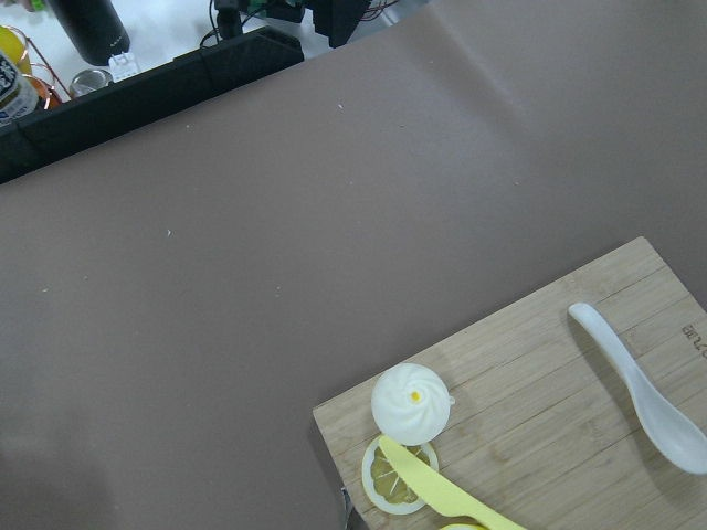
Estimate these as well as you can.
Input: Please verify whether the lens is less than 8 in from pixel (83, 340).
Output: nope
Input: Estimate depth: pixel (224, 234). Tell me briefly.
Output: Around 19.2 in.
Input: quick q: pixel (208, 489) under 30 in from the cam?
Output: yep
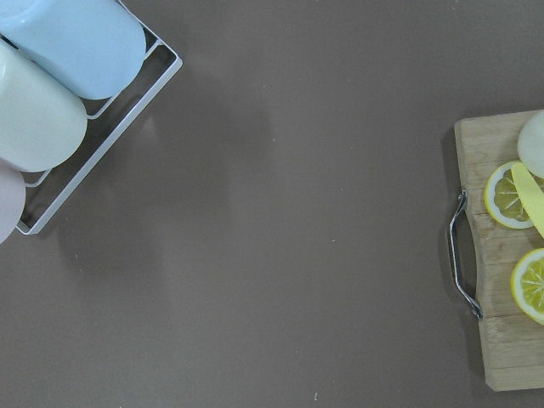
Input: Please verify whether the lens is less than 30 in from pixel (398, 345).
Output: yep
Input: Estimate depth: pixel (193, 329). Tell me briefly.
Output: Around 14.9 in.
Input: quick q: pixel (220, 350) under 10 in from the cam?
Output: nope
